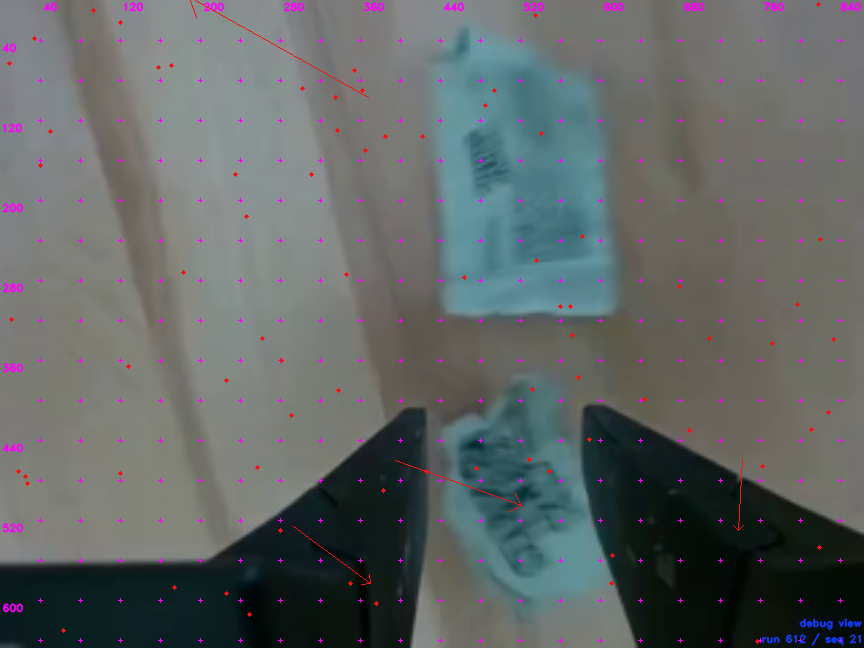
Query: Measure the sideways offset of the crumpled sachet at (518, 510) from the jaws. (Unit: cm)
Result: 0.5 centimetres right
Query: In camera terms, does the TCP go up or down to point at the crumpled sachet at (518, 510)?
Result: down
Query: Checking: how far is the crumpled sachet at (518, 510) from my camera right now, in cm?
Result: 12.5 centimetres
